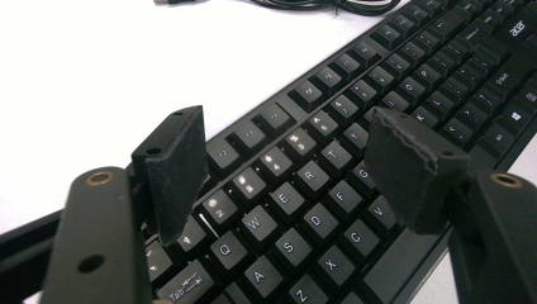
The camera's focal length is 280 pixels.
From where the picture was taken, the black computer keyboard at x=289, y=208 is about 5 inches away.
